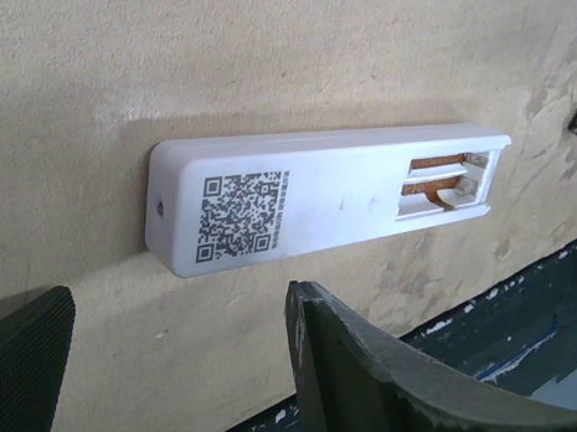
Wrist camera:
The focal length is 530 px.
- the remote control left or right of hand: right
- the QR code side relative to gripper (left/right): right
- the remote control forward offset from fingertips along the gripper's axis (inches): 1.2
- the QR code depth along approach from fingertips (inches): 0.6
